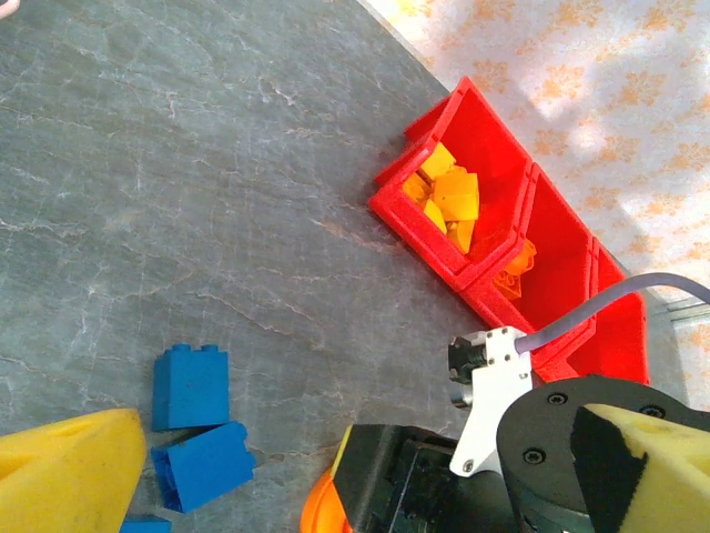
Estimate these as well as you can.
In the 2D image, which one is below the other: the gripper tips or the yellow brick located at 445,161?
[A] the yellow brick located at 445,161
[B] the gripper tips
B
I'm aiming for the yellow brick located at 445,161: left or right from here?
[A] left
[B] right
B
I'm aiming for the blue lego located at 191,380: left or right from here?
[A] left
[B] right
A
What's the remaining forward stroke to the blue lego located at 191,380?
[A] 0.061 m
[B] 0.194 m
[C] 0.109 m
C
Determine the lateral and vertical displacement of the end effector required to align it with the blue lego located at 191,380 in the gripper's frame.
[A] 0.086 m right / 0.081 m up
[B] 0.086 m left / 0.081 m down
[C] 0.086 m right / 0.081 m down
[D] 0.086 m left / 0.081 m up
B
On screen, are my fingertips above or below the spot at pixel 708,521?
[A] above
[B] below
A
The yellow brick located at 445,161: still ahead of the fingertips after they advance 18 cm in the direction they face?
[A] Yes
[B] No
A
